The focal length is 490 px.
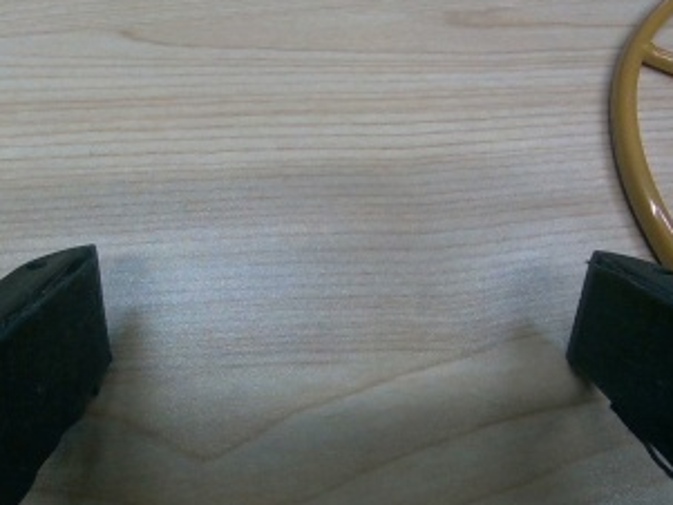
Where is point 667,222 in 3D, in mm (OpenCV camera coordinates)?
(76, -7, 118)

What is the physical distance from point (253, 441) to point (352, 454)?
2.0 centimetres

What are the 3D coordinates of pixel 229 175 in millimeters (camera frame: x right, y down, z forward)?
(-27, -19, 119)

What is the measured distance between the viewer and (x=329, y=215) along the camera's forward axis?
4.58 inches

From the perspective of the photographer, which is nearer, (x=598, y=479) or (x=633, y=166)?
(x=598, y=479)

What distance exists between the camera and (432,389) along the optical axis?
0.104 m

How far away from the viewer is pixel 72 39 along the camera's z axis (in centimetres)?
13.2

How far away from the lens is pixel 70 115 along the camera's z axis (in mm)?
122

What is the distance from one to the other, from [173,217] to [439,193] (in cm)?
6.5

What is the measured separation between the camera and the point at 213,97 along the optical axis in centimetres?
12.8

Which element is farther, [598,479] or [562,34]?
[562,34]

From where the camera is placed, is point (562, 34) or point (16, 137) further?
point (562, 34)

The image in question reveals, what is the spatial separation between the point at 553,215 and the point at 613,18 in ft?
0.240

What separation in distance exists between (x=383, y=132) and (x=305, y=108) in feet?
0.072

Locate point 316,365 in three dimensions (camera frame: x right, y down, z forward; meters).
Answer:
(-0.005, 0.024, 0.104)

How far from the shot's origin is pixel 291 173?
120mm

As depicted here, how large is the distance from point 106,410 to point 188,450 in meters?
0.018

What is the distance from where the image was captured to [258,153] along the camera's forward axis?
0.401 feet

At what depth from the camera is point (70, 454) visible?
84 mm

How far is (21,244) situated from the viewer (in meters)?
0.108

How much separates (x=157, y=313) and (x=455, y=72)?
10.2 cm
